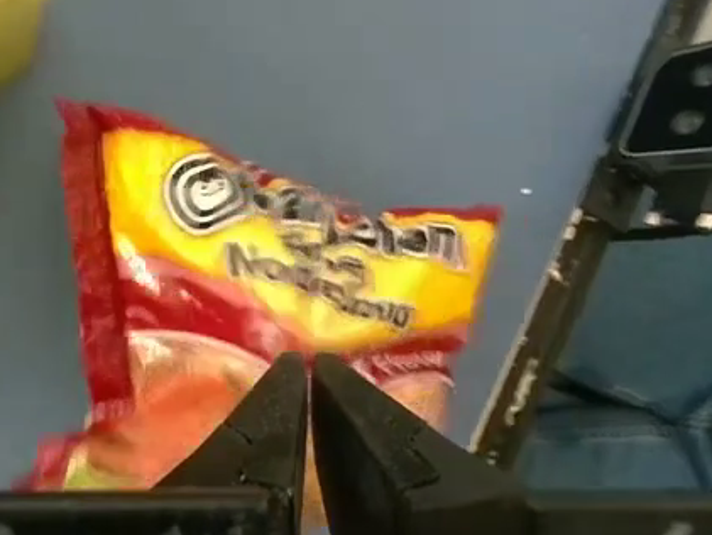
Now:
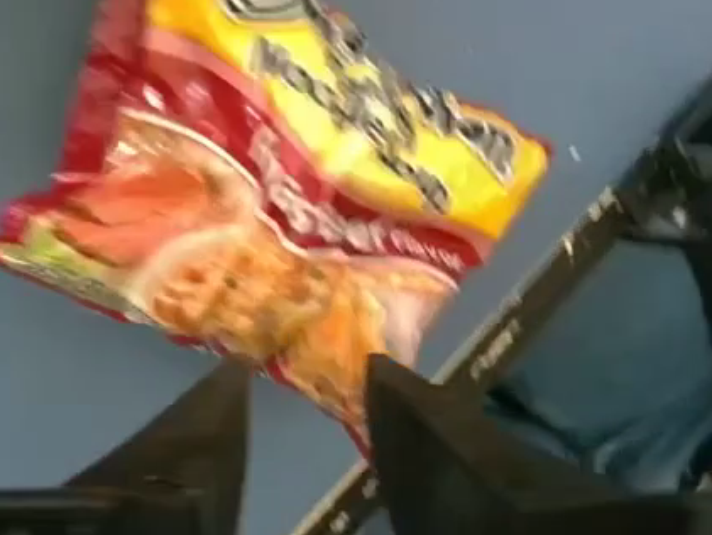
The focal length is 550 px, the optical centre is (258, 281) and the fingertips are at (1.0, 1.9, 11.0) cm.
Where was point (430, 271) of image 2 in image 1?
[419, 377]
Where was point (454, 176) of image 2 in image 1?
[412, 289]
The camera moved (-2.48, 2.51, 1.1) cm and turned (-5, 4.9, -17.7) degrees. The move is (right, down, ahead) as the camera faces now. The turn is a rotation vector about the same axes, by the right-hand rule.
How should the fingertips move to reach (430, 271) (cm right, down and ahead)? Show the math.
In image 1: (419, 377)
Lens distortion: small
Without the rotation = (419, 377) rotated by (5, -4.9, 17.7) degrees = (340, 363)
Parallax in y = 363 − 271 = 92 px
Pixels from centre = 363 − 281 = 82 px
Depth = (focal length × move down − pixels from centre × move ahead) ÷ parallax = (550 × 2.51 − 82 × 1.1) ÷ 92 = (1380.5 − 90.2) ÷ 92 = 1290.3 ÷ 92 = 14.0 cm
Right of the camera = (x − centre x) × depth ÷ focal length = (430 − 258) × 14.0 ÷ 550 = 4.4 cm
Down from the camera = (y − centre y) × depth ÷ focal length = (271 − 281) × 14.0 ÷ 550 = -0.3 cm
Offset = (right, down, depth) − fingertips = (4.4, -0.3, 14.0) − (1.0, 1.9, 11.0) = (3.4, -2.2, 3.0) cm
Between the fingers? no
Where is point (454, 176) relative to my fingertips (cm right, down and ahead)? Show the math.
In image 1: (412, 289)
Lens distortion: small
Without the rotation = (412, 289) rotated by (5, -4.9, 17.7) degrees = (361, 280)
Parallax in y = 280 − 176 = 104 px
Pixels from centre = 280 − 281 = -1 px
Depth = (focal length × move down − pixels from centre × move ahead) ÷ parallax = (550 × 2.51 − (-1) × 1.1) ÷ 104 = (1380.5 − (-1.1)) ÷ 104 = 1381.6 ÷ 104 = 13.3 cm
Right of the camera = (x − centre x) × depth ÷ focal length = (454 − 258) × 13.3 ÷ 550 = 4.7 cm
Down from the camera = (y − centre y) × depth ÷ focal length = (176 − 281) × 13.3 ÷ 550 = -2.5 cm
Offset = (right, down, depth) − fingertips = (4.7, -2.5, 13.3) − (1.0, 1.9, 11.0) = (3.7, -4.4, 2.3) cm
Between the fingers? no
